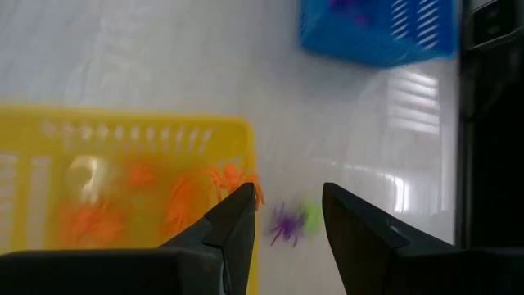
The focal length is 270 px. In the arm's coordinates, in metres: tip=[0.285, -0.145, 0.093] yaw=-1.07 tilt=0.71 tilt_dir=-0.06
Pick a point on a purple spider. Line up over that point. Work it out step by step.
Purple spider: pixel (286, 225)
Going straight down, the gripper lands at: (234, 202)
Gap right in the picture ~ 0.039 m
Gap up in the picture ~ -0.016 m
Picture right, in the arm's axes = (cos(yaw), sin(yaw)) = (cos(-1.07), sin(-1.07)) = (0.480, -0.877)
Picture up, in the arm's axes = (-sin(yaw), cos(yaw)) = (0.877, 0.480)
Move = gap right * picture right + gap up * picture up = 0.039 * (0.480, -0.877) + (-0.016) * (0.877, 0.480) = (0.005, -0.042) m
New position = tip + move = (0.285, -0.145) + (0.005, -0.042) = (0.290, -0.187) m
Length of the move = sqrt(0.005**2 + (-0.042)**2) = 0.042 m
Lined up to begin with (within 0.02 m)? 0.042 >= 0.02, so no
